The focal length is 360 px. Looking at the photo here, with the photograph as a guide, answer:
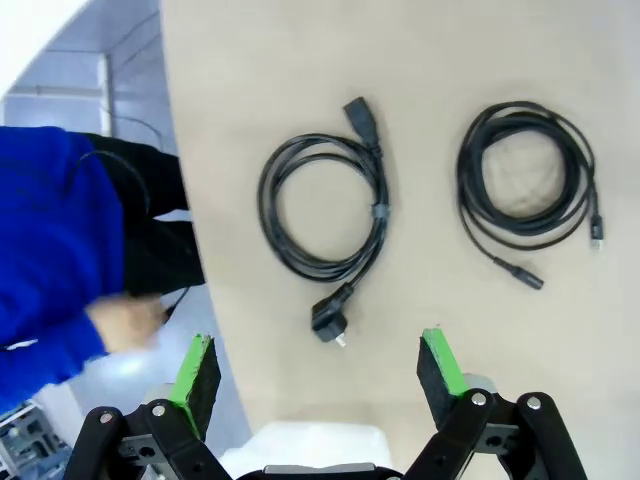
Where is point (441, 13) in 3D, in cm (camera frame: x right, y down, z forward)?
(12.1, -23.0, 29.2)

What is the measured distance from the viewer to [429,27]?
0.987ft

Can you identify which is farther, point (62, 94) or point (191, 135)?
point (62, 94)

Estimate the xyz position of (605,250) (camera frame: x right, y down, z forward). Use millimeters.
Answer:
(287, 4, 284)

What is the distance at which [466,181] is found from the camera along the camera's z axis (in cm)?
31.3

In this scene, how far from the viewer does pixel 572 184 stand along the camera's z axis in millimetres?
276

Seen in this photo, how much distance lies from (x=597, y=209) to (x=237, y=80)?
1.341 ft

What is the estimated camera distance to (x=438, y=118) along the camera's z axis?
1.051ft

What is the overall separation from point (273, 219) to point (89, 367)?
265.6 centimetres

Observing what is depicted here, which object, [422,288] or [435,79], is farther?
[422,288]

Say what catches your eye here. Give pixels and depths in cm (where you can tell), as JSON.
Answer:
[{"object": "plug cable", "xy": [326, 215]}, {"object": "thinner coil", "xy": [528, 184], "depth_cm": 30.3}]

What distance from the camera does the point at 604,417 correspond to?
309mm

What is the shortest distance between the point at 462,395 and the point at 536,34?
0.344 meters

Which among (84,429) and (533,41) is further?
(533,41)

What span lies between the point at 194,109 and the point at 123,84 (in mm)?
1619

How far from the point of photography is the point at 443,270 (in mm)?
350

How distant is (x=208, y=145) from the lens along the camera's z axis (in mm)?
416

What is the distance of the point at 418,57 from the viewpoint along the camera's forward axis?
31.3cm
